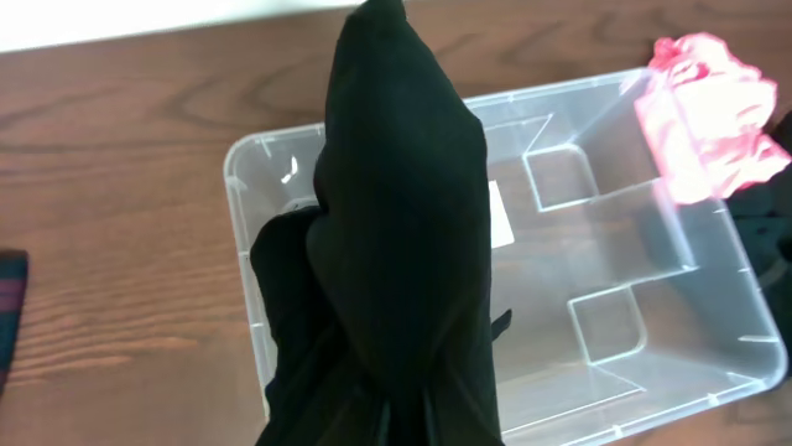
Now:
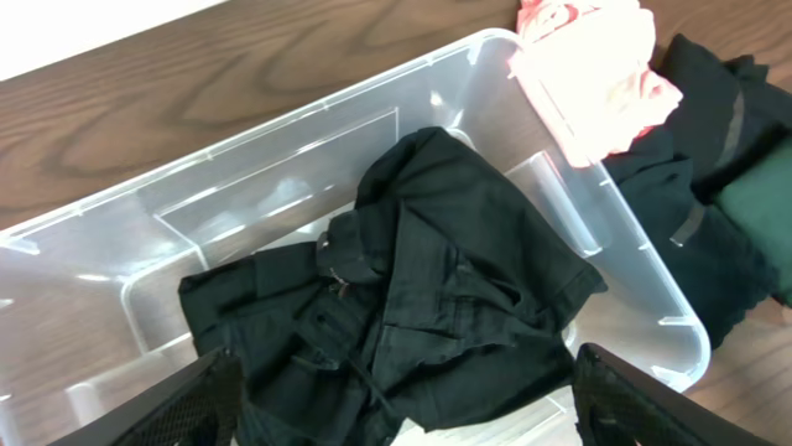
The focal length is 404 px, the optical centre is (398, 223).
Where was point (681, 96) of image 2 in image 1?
[788, 161]
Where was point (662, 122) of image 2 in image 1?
[766, 180]
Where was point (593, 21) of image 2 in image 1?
[718, 82]
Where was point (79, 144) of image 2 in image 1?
[272, 86]
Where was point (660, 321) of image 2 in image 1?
[740, 338]
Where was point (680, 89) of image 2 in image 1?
[789, 155]
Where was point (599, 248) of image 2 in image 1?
[696, 266]
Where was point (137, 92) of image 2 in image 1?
[324, 55]
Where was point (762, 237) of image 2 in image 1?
out of view
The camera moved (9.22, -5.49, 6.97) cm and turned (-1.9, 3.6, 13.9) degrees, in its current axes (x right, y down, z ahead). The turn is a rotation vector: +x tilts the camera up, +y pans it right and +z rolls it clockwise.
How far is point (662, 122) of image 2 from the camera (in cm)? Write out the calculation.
Same point in image 1: (766, 180)
Lens distortion: small
Corrected for the turn = (766, 180) rotated by (1.9, -3.6, -13.9) degrees = (703, 89)
Disparity in x = 703 - 662 = 41 px
Pixels from centre = 703 - 398 = 305 px
Depth = (focal length * move right - pixels from centre * move ahead) / disparity = (404 * 9.22 - 305 * 6.97) / 41 = (3724.88 - 2125.85) / 41 = 1599.03 / 41 = 39.0 cm
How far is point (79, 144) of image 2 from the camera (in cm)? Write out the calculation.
Same point in image 1: (272, 86)
Lens distortion: small
Corrected for the turn = (272, 86) rotated by (1.9, -3.6, -13.9) degrees = (210, 106)
Disparity in x = 210 - 79 = 131 px
Pixels from centre = 210 - 398 = -188 px
Depth = (focal length * move right - pixels from centre * move ahead) / disparity = (404 * 9.22 - (-188) * 6.97) / 131 = (3724.88 - (-1310.36)) / 131 = 5035.24 / 131 = 38.4 cm
